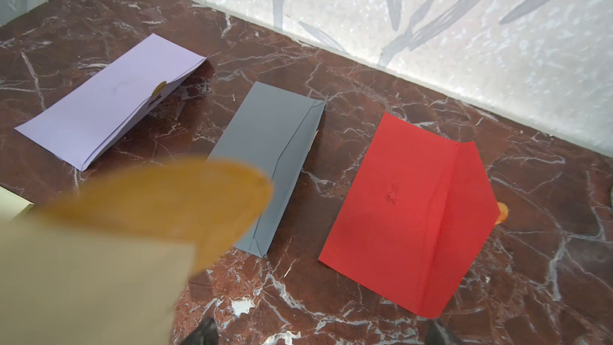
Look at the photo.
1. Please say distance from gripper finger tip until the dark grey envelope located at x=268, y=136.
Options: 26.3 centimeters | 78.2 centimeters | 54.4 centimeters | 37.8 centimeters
26.3 centimeters
